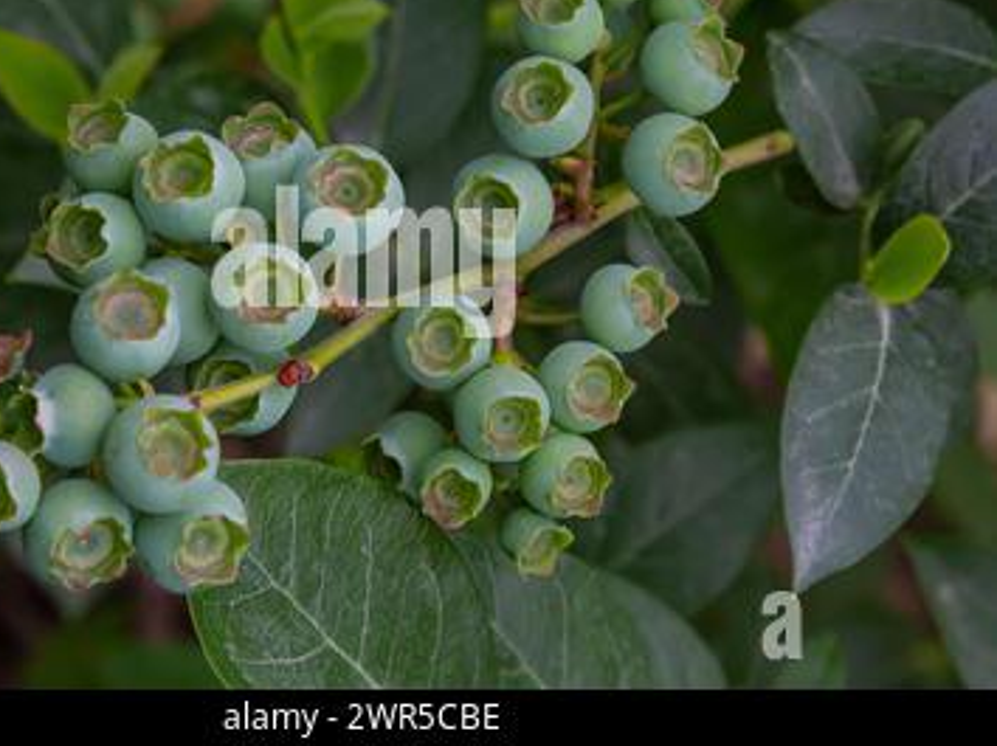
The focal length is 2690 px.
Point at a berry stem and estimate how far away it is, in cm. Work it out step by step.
Location: (525, 266)
Endpoints: (204, 406), (789, 136)
Size in the image = sqrt((789 - 204)^2 + (406 - 136)^2) = 644 px
Real size: about 6.6 cm
Distance = focal length * real size / size in the image = 2690 * 6.6 / 644 = 27.6 cm
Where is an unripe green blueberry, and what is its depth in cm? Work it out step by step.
Location: (159, 454)
Endpoints: (119, 494), (201, 412)
Size in the image = sqrt((201 - 119)^2 + (494 - 412)^2) = 116 px
Real size: about 1.0 cm
Distance = focal length * real size / size in the image = 2690 * 1.0 / 116 = 23.2 cm
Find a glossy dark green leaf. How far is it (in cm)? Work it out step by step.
Location: (868, 423)
Endpoints: (801, 589), (927, 294)
Size in the image = sqrt((927 - 801)^2 + (589 - 294)^2) = 321 px
Real size: about 3.4 cm
Distance = focal length * real size / size in the image = 2690 * 3.4 / 321 = 28.5 cm
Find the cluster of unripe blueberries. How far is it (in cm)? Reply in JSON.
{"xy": [266, 302], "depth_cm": 24.3}
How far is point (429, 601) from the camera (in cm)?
28.2
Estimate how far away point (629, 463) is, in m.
0.337
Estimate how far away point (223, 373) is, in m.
0.254
